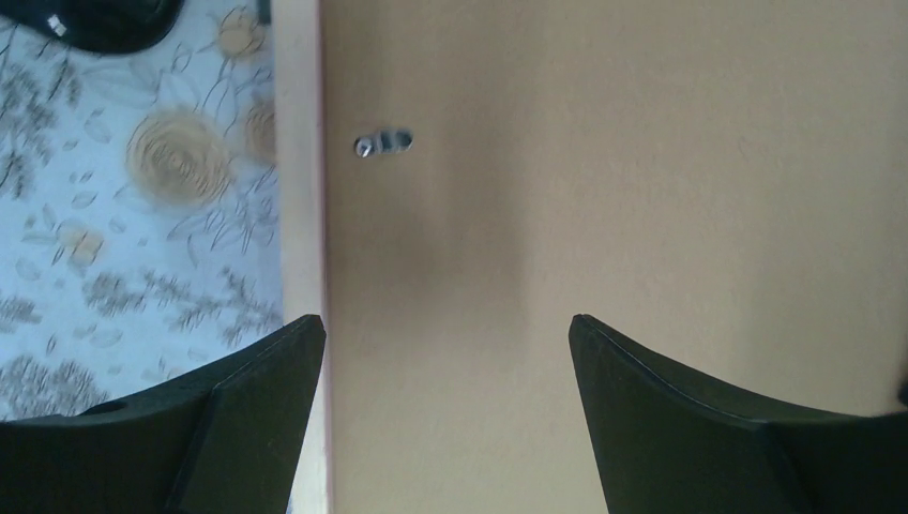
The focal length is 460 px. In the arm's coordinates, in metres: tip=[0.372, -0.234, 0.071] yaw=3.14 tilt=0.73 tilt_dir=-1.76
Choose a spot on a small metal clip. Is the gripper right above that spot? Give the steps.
Small metal clip: at (392, 139)
Going straight down, the gripper lands at: (430, 285)
Offset right in the image ≈ -0.015 m
Offset up in the image ≈ 0.062 m
Image right, in the arm's axes = (cos(yaw), sin(yaw)) = (cos(3.14), sin(3.14)) = (-1.000, 0.002)
Image up, in the arm's axes = (-sin(yaw), cos(yaw)) = (-0.002, -1.000)
Move = offset right × image right + offset up × image up = -0.015 × (-1.000, 0.002) + 0.062 × (-0.002, -1.000) = (0.015, -0.062) m
Goal = tip + move = (0.372, -0.234) + (0.015, -0.062) = (0.387, -0.296) m
Length of the move = √(0.015² + (-0.062)²) = 0.064 m
Lined up (within 0.02 m)? 0.064 ≥ 0.02, so no
